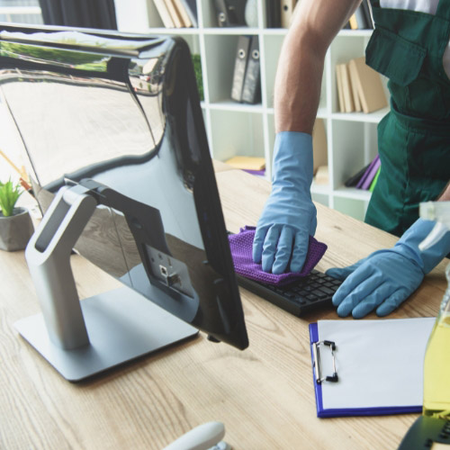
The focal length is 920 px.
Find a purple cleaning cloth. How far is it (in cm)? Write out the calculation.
Pixel: (256, 269)
Edge pixels: (231, 255), (316, 264)
Size in the image = sqrt((316 - 231)**2 + (264 - 255)**2) = 85 px
Physical size ~ 16.3 cm
Depth = focal length * physical size / size in the image = 920 * 16.3 / 85 = 176.4 cm
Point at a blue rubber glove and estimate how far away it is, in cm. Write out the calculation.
Pixel: (287, 207)
Edge pixels: (278, 272), (298, 133)
Size in the image = sqrt((298 - 278)**2 + (272 - 133)**2) = 140 px
Physical size ~ 28.6 cm
Depth = focal length * physical size / size in the image = 920 * 28.6 / 140 = 187.9 cm
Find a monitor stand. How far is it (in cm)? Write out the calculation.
Pixel: (90, 317)
Edge pixels: (41, 221), (122, 362)
Size in the image = sqrt((122 - 41)**2 + (362 - 221)**2) = 163 px
Physical size ~ 27.1 cm
Depth = focal length * physical size / size in the image = 920 * 27.1 / 163 = 153.0 cm
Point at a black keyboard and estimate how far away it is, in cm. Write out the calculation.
Pixel: (296, 292)
Edge pixels: (238, 283), (334, 292)
Size in the image = sqrt((334 - 238)**2 + (292 - 283)**2) = 96 px
Physical size ~ 17.2 cm
Depth = focal length * physical size / size in the image = 920 * 17.2 / 96 = 164.8 cm
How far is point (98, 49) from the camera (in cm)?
127.7
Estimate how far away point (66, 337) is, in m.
1.543
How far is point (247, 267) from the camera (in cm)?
173.6
